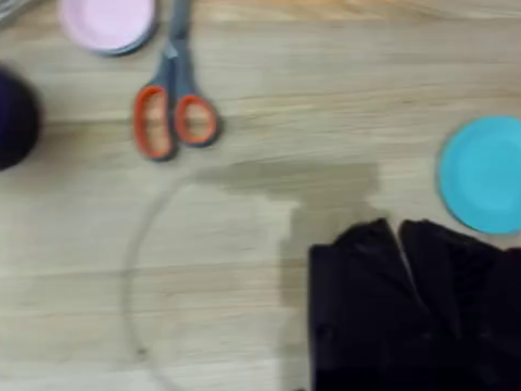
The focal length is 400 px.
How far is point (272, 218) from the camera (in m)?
0.376
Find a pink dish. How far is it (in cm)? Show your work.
Position in the image: (109, 22)
Opposite edges: (64, 28), (155, 28)
Apparent size = 155 - 64 = 91 px
Real size ≈ 8.0 cm
Distance from the camera = focal length × real size / apparent size = 400 × 8.0 / 91 = 35.2 cm
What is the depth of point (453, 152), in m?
0.382
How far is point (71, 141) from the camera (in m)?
0.368
